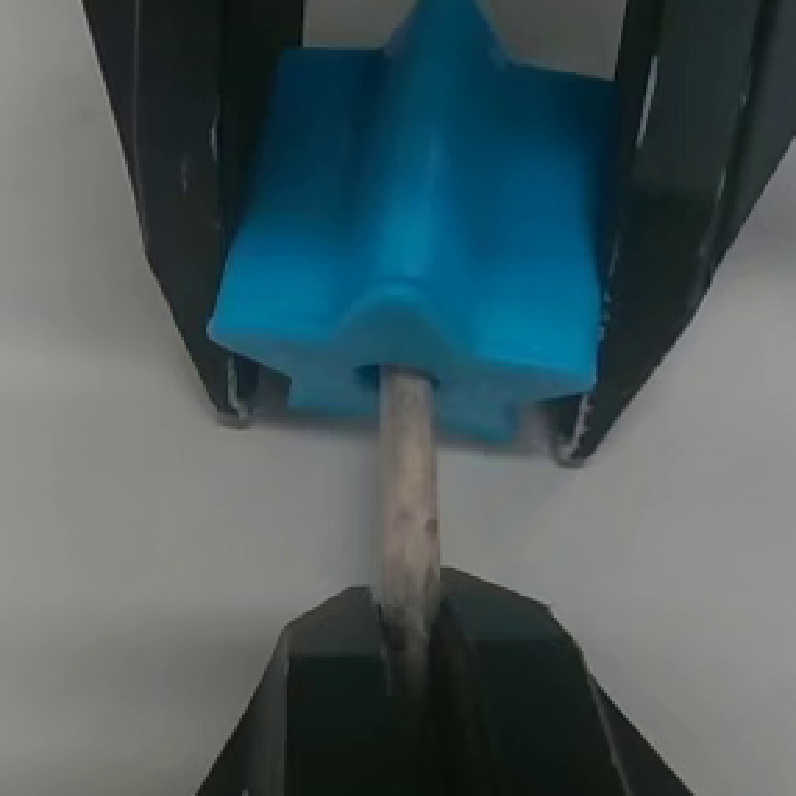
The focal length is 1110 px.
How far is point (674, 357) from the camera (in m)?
0.11
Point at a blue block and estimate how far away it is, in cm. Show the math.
Pixel: (427, 204)
Endpoints: (254, 180), (595, 232)
Span in pixels = √((595 - 254)² + (232 - 180)²) = 345 px
Real span ≈ 3.0 cm
Depth = focal length · real span / span in pixels = 1110 · 3.0 / 345 = 9.7 cm
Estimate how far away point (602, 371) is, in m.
0.10
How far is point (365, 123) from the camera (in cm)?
9.8
